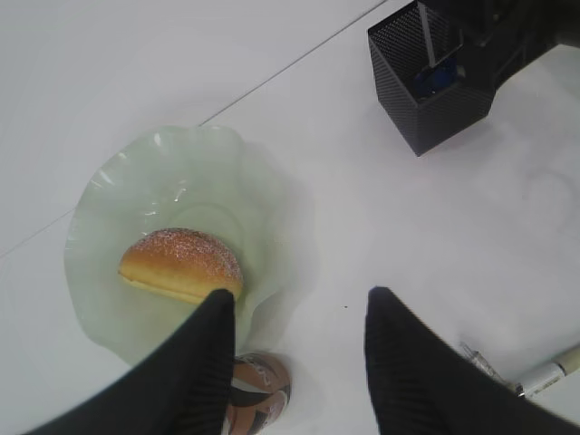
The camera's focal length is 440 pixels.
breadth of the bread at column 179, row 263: 6 cm.
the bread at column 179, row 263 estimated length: 11 cm.
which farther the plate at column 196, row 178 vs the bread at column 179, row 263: The plate.
